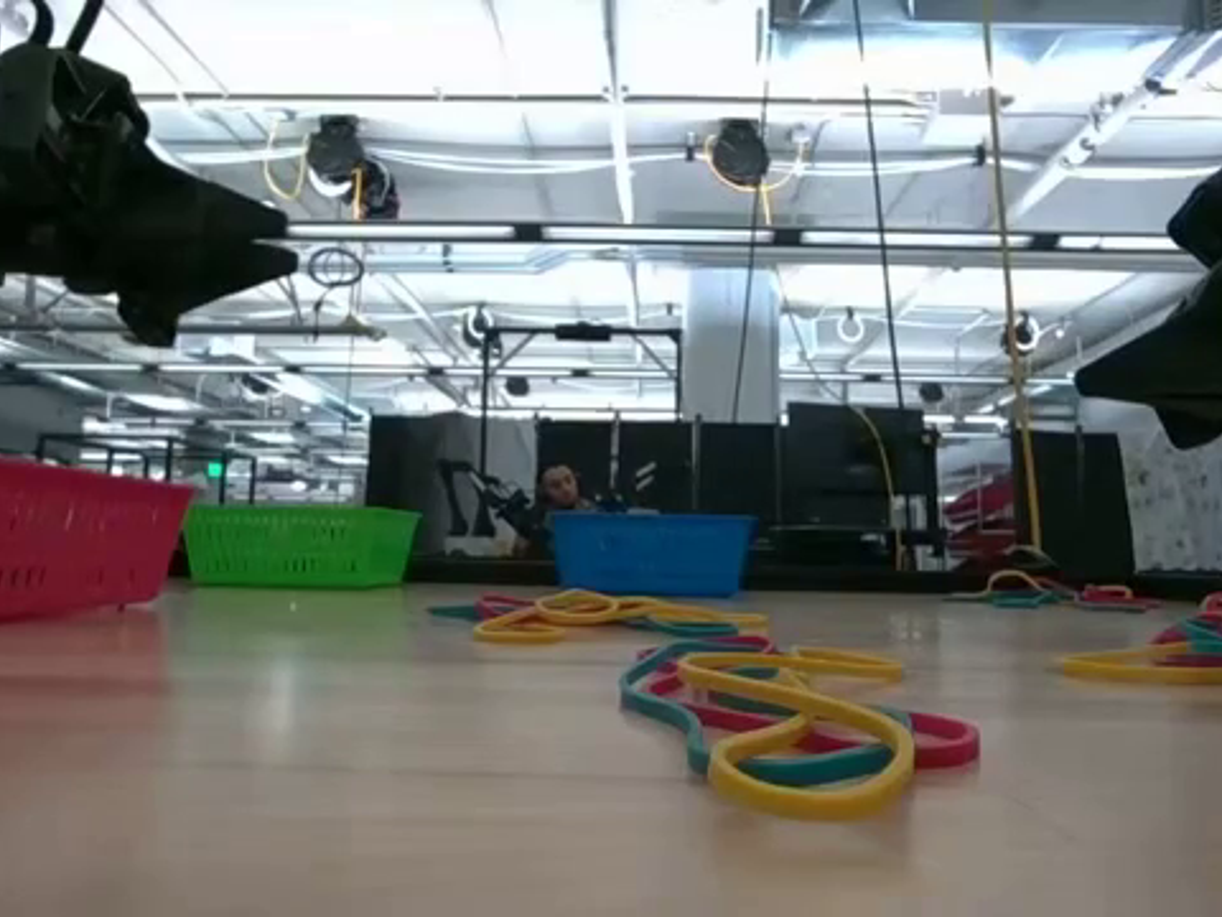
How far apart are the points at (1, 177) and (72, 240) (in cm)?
8.6
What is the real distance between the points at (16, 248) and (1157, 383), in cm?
52.8
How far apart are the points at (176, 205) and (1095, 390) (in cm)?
43.8
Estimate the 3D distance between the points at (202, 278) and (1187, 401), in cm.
49.4
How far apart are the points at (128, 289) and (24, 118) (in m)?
0.123
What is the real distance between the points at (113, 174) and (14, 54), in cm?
5.3
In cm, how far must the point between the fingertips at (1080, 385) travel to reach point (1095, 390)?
0.9
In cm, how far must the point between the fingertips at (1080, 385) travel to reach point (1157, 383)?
3.1
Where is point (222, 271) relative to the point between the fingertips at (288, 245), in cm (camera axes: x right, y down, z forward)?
-3.9, 1.1, 1.1
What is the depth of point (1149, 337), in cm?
38.6
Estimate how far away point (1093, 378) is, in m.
0.393
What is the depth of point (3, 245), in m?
0.381
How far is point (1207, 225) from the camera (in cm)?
41.3
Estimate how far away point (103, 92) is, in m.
0.407
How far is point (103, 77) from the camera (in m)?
0.405
